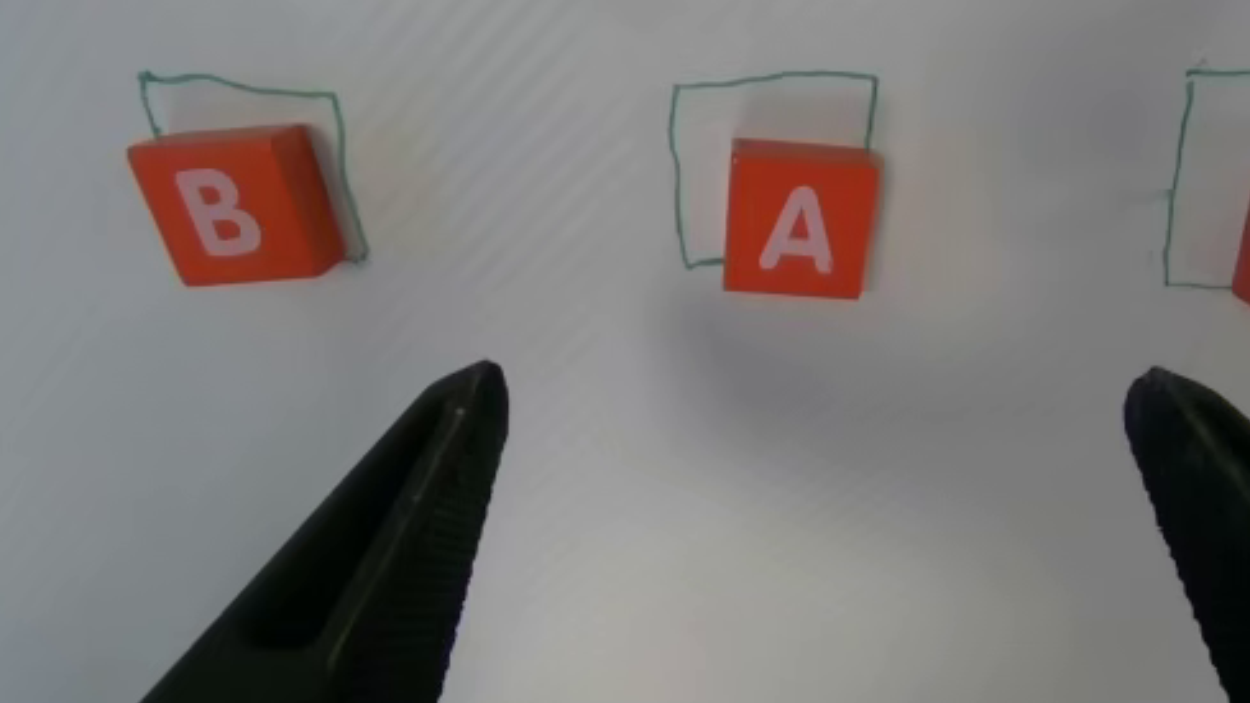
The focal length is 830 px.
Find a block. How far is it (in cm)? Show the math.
Position in the image: (231, 182)
Edge pixels: (230, 131), (243, 282)
Span in pixels = sqrt((243 - 230)**2 + (282 - 131)**2) = 152 px
Actual span ~ 3.0 cm
Distance = focal length * actual span / span in pixels = 830 * 3.0 / 152 = 16.4 cm
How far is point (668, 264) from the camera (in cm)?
18.7
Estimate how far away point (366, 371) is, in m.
0.199
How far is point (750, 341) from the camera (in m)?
0.196
